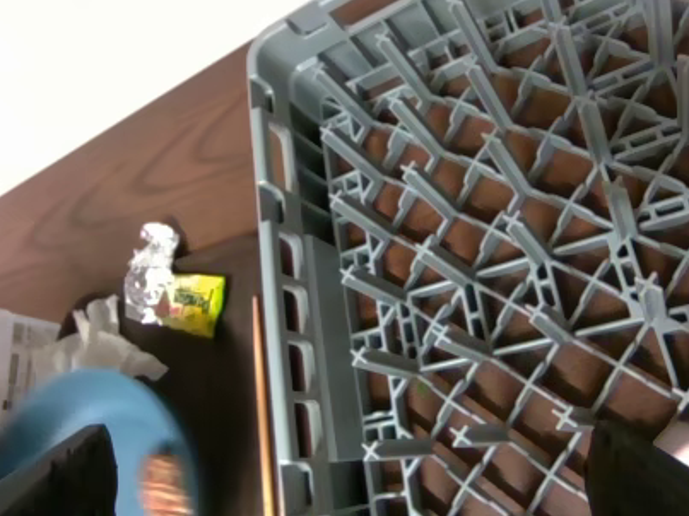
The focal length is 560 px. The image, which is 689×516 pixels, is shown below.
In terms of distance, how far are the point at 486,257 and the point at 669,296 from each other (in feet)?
0.38

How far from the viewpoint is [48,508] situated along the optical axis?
0.233 feet

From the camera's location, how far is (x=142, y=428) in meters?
0.45

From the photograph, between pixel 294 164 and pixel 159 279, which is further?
pixel 159 279

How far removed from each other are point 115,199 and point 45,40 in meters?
0.18

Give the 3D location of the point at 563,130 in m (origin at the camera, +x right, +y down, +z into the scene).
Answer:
(0.151, -0.088, 0.380)

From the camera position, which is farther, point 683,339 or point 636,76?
point 636,76

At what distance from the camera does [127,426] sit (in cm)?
46.2

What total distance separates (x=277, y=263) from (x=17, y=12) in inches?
15.28

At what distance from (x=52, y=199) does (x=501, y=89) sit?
0.58 m

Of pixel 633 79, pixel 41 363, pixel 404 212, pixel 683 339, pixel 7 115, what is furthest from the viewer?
pixel 7 115

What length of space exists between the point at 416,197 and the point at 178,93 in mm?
355

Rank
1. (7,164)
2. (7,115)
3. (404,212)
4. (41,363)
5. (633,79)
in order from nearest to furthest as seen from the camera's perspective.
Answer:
(633,79) → (404,212) → (41,363) → (7,115) → (7,164)

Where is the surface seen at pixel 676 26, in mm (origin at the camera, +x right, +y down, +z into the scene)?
(219, -153, 360)

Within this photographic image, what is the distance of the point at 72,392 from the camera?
0.49 meters

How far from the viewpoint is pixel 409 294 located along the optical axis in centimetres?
40.2

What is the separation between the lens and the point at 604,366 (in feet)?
1.08

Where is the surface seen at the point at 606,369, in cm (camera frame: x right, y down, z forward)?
(15.7, 6.7, 32.8)

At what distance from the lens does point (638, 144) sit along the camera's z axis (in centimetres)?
34.9

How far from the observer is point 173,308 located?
526 mm

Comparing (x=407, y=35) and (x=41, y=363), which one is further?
(x=41, y=363)

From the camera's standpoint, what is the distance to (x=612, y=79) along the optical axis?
0.37m

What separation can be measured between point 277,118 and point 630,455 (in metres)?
0.39
